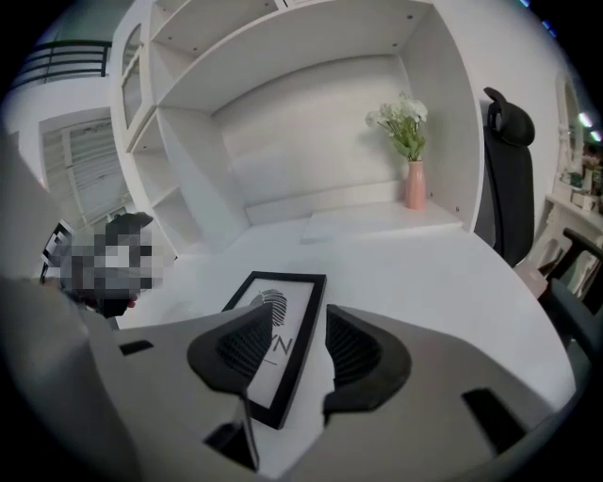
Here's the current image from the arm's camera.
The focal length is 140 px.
So how far away from us is the point at (216, 149) in this picture? around 44.0 centimeters
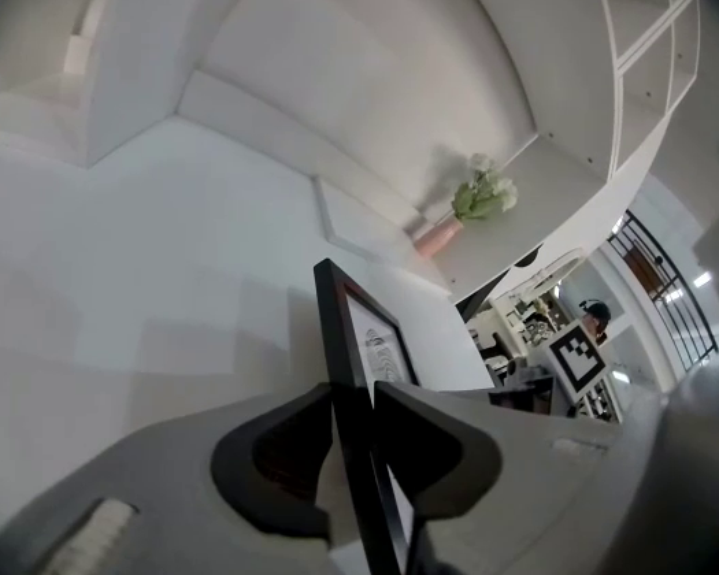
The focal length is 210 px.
So how far away from us is the vase at (440, 234) in this picture? around 50.2 centimeters
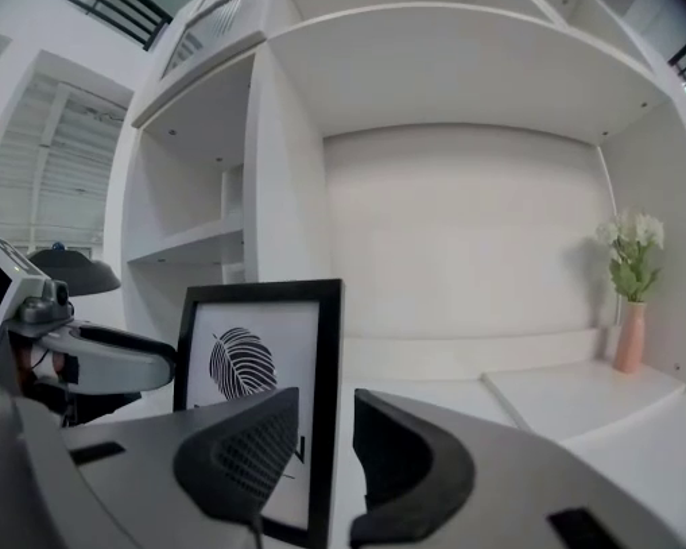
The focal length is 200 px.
So how far away from us is the divider at (287, 197) in this picture? around 22.4 centimeters
